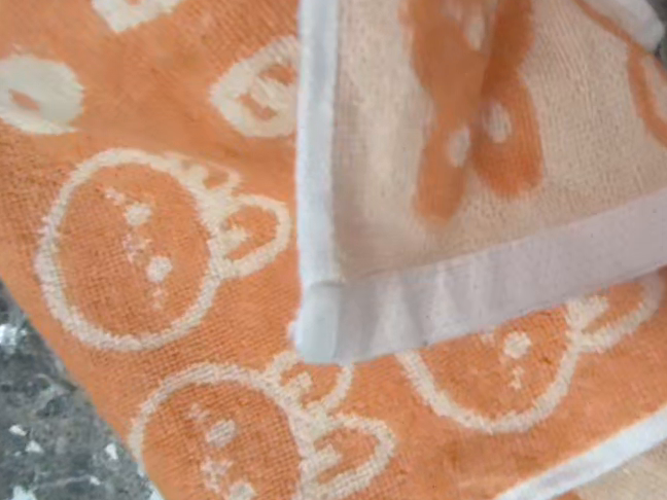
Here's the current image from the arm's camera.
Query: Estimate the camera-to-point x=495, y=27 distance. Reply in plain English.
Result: The depth is 141 mm.
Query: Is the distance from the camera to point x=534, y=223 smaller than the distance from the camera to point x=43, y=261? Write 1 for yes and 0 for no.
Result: 1
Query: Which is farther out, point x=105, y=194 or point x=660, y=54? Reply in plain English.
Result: Looks like point x=105, y=194.
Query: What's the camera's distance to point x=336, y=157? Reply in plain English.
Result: Roughly 130 mm from the viewpoint.
